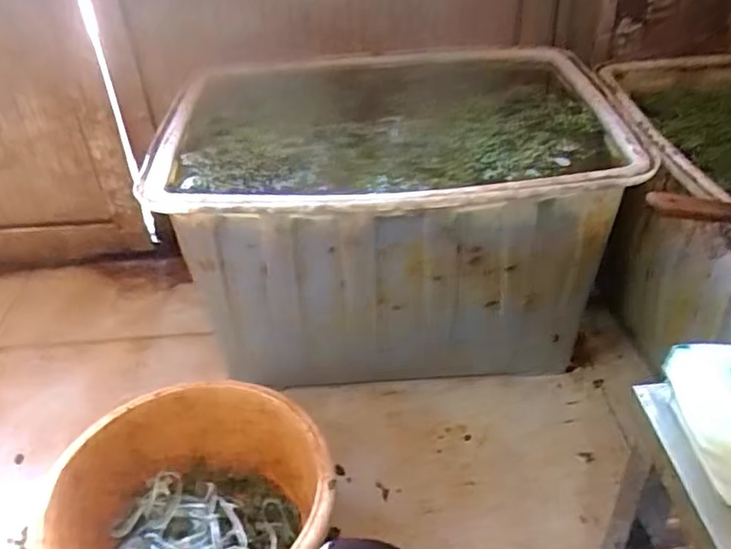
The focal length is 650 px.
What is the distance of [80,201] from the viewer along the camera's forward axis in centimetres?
158.4

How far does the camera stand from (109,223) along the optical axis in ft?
5.311

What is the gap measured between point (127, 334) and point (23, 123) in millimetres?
541

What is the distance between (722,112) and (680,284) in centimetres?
41.7

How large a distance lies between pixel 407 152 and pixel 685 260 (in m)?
0.469

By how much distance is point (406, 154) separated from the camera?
1.048m

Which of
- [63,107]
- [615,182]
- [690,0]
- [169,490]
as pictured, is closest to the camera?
[615,182]

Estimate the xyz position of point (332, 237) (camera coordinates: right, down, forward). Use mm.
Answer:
(-48, -54, 952)

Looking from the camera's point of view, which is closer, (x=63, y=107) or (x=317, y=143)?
(x=317, y=143)

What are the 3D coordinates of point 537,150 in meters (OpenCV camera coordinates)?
(0.275, -0.197, 1.029)

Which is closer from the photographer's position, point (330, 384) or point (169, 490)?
point (169, 490)

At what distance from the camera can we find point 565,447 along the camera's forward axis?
112.0 centimetres

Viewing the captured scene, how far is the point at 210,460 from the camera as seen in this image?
3.491 ft

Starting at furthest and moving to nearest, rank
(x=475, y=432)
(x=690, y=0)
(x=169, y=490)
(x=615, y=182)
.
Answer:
(x=690, y=0) > (x=475, y=432) > (x=169, y=490) > (x=615, y=182)

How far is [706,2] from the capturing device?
1.299m

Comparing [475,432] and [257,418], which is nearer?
[257,418]

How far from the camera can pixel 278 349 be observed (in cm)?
114.5

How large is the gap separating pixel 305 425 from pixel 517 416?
17.27 inches

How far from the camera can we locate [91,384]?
4.293 feet

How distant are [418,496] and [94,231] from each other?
1.082 metres

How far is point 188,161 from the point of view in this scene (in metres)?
1.054

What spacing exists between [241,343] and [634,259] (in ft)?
2.316

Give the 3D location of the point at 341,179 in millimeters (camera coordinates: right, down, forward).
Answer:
(-37, -146, 995)
